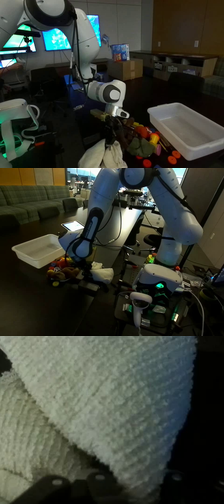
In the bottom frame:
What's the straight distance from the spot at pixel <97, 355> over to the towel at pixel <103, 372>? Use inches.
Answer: 0.3 in
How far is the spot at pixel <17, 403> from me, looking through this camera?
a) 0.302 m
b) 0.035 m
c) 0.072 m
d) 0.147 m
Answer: d)
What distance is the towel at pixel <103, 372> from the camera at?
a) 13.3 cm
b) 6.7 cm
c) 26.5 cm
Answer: a)
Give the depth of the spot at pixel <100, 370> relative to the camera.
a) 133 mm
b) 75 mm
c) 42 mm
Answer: a)
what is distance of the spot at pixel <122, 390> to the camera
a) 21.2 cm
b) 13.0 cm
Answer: b)
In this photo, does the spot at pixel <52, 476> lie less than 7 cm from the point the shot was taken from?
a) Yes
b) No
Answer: b)
